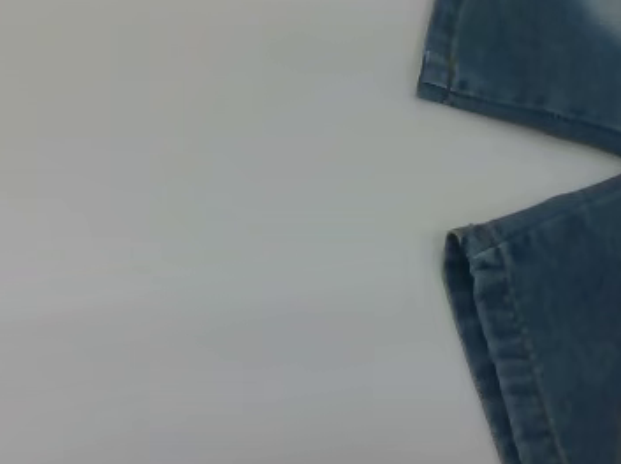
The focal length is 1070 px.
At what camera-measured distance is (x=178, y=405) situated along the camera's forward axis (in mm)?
474

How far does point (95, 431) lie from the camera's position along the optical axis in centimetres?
46.8

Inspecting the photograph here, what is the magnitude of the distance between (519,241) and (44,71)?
27.1 centimetres

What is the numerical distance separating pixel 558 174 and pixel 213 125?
180mm

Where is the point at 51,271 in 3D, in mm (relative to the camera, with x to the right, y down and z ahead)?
(-120, 19, 516)

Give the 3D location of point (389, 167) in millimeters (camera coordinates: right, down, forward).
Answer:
(40, -33, 547)

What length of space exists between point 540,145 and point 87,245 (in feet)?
0.766

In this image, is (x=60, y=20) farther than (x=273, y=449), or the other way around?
(x=60, y=20)

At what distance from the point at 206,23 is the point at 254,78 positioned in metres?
0.049

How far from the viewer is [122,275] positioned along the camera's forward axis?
51.4 centimetres

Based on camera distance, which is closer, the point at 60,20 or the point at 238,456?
the point at 238,456

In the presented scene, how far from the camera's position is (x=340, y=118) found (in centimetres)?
56.7

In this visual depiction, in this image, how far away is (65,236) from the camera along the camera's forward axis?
1.730ft

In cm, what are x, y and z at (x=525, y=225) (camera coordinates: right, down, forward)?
(10.3, -0.3, 51.2)

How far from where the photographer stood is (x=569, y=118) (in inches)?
21.85

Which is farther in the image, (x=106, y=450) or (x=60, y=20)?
(x=60, y=20)

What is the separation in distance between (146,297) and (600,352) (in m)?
0.209

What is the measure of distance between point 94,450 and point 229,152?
17.0cm

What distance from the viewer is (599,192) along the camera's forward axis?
0.519 meters

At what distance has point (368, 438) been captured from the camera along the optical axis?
46.1 cm

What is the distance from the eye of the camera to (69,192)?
0.543m
